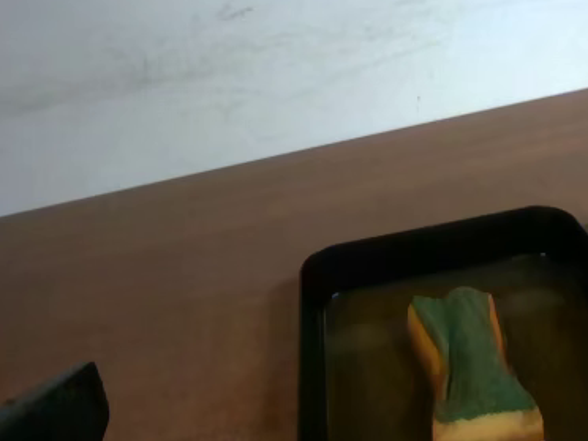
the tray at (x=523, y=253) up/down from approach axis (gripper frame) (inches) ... 4.9 down
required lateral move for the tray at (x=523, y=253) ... right
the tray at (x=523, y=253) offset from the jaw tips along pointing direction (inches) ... 9.8
